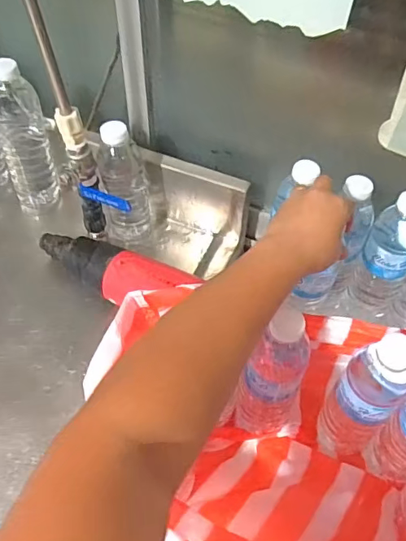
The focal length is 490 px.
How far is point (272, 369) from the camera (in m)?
0.474
